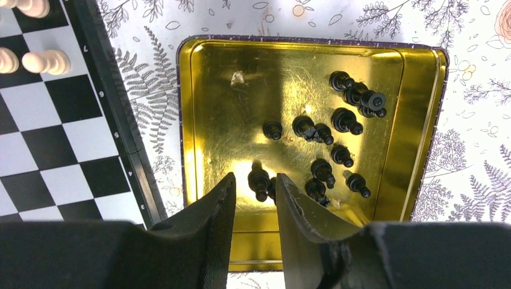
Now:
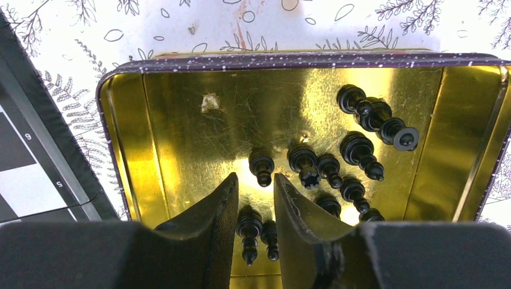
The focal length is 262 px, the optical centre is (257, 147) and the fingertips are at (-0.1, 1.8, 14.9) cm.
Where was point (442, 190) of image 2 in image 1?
[403, 163]
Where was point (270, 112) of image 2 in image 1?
[281, 88]
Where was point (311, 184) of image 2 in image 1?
[310, 139]
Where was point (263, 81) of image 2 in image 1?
[277, 64]
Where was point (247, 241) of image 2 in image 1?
[259, 188]
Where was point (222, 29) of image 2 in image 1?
[250, 26]
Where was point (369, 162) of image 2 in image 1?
[352, 123]
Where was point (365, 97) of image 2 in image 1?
[349, 76]
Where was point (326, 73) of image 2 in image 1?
[322, 60]
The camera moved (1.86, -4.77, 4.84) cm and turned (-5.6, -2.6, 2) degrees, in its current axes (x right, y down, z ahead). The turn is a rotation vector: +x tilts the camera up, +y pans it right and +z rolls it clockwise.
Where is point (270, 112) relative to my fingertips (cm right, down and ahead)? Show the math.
In image 1: (281, 88)
Lens distortion: small
With the camera's turn undone = (281, 88) rotated by (5.6, 2.6, -2) degrees = (291, 59)
Shift in y = 59 - 112 = -53 px
Pixels from centre = 59 - 147 = -88 px
Depth = (focal length * move down - pixels from centre * move ahead) / shift = (262 * (-4.77) - (-88) * 4.84) / (-53) = (-1249.74 - (-425.92)) / (-53) = -823.82 / (-53) = 15.5 cm
Right of the camera = (x - centre x) * depth / focal length = (270 - 257) * 15.5 / 262 = 0.8 cm
Down from the camera = (y - centre y) * depth / focal length = (112 - 147) * 15.5 / 262 = -2.1 cm
From the fingertips = (right, down, depth) - fingertips = (0.8, -2.1, 15.5) - (-0.1, 1.8, 14.9) = (0.9, -3.9, 0.6) cm
Is that point where the fingertips would close? no
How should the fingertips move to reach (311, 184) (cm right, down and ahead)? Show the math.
In image 1: (310, 139)
Lens distortion: small
With the camera's turn undone = (310, 139) rotated by (5.6, 2.6, -2) degrees = (322, 111)
Shift in y = 111 - 184 = -73 px
Pixels from centre = 111 - 147 = -36 px
Depth = (focal length * move down - pixels from centre * move ahead) / shift = (262 * (-4.77) - (-36) * 4.84) / (-73) = (-1249.74 - (-174.24)) / (-73) = -1075.5 / (-73) = 14.7 cm
Right of the camera = (x - centre x) * depth / focal length = (311 - 257) * 14.7 / 262 = 3.0 cm
Down from the camera = (y - centre y) * depth / focal length = (184 - 147) * 14.7 / 262 = 2.1 cm
From the fingertips = (right, down, depth) - fingertips = (3.0, 2.1, 14.7) - (-0.1, 1.8, 14.9) = (3.1, 0.3, -0.2) cm
Is that point where the fingertips would close? maybe
